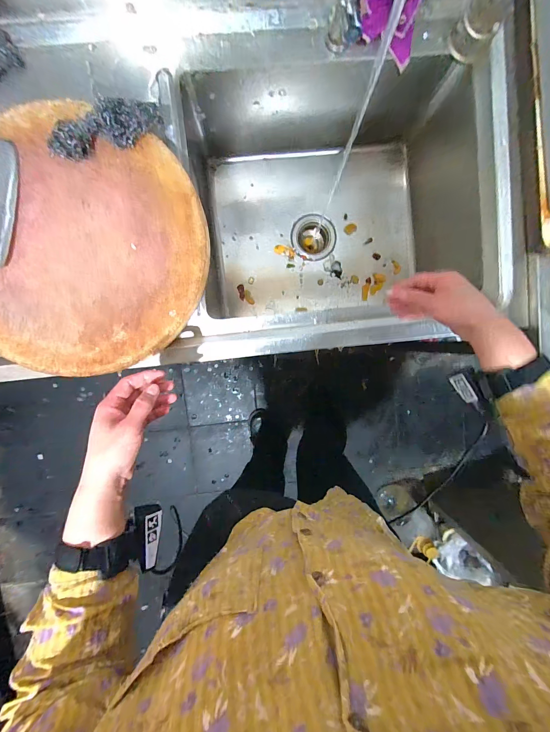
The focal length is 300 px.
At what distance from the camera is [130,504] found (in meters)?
1.269

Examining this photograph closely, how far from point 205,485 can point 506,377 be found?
1235mm

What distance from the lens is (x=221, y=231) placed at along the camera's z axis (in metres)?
0.753

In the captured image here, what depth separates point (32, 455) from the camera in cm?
136.3

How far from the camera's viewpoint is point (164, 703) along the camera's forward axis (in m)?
0.175

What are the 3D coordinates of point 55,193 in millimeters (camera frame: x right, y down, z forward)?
(-345, -271, 477)

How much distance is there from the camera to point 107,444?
0.334m

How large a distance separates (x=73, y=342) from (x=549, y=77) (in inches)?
33.02

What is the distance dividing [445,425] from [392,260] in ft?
2.906

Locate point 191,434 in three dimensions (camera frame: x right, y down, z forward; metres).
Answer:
(-0.367, 0.303, 1.340)

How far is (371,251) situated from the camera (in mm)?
785

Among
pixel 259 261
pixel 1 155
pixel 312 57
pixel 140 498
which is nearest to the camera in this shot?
pixel 1 155

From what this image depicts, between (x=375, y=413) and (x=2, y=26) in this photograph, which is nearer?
(x=2, y=26)

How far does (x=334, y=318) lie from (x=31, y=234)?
0.511 metres

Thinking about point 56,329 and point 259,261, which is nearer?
point 56,329

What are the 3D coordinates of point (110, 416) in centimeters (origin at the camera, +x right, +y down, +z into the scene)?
(-18.9, 5.8, 34.8)

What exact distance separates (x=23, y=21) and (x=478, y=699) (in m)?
0.920

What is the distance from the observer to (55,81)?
0.524m

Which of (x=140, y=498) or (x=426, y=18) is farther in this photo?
(x=140, y=498)

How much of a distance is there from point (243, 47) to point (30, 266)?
503 mm

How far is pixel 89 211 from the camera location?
47.8 centimetres

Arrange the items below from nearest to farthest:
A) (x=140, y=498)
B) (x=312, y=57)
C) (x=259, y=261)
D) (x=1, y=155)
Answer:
(x=1, y=155)
(x=312, y=57)
(x=259, y=261)
(x=140, y=498)

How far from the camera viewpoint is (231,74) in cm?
53.0
